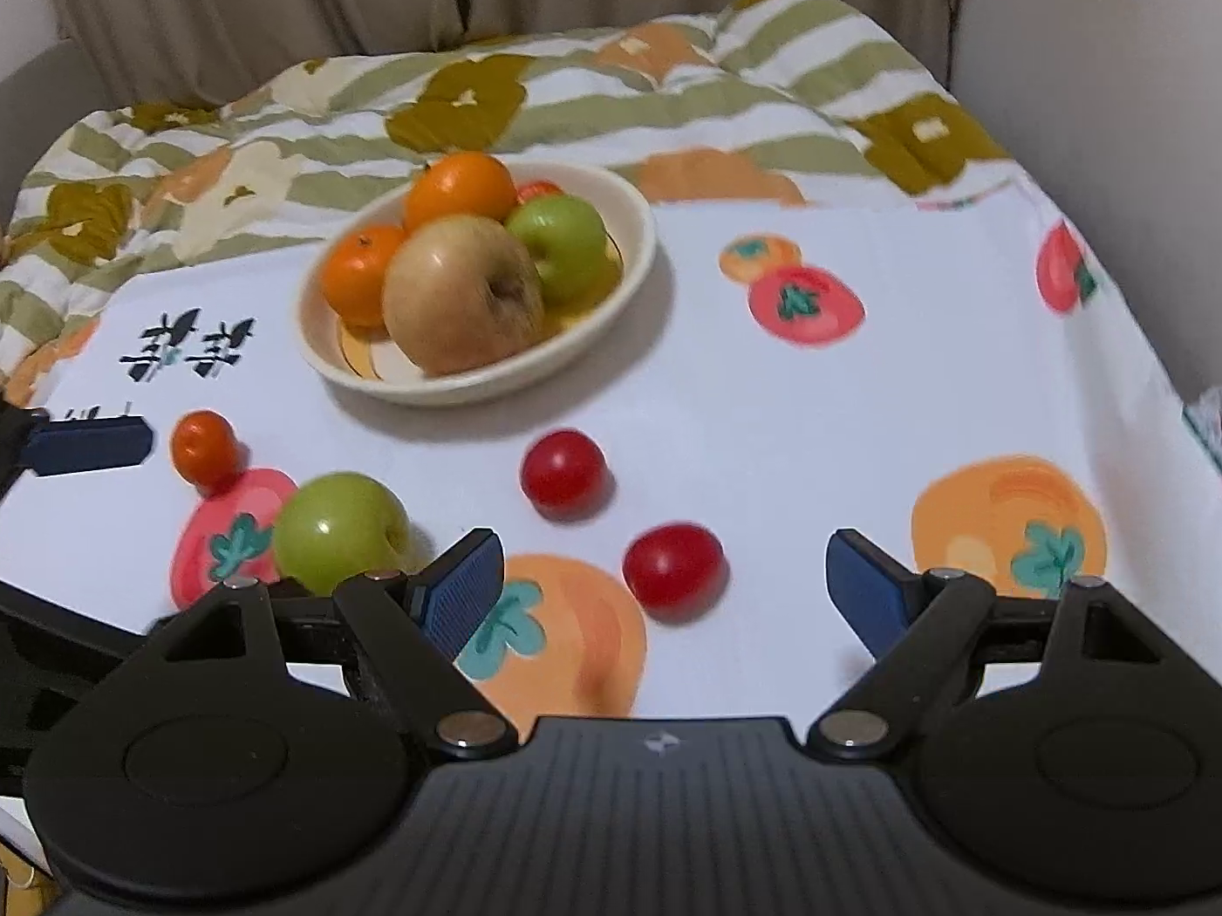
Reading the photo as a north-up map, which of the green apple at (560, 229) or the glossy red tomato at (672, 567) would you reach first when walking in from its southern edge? the glossy red tomato
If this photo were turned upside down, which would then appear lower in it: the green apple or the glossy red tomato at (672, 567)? the green apple
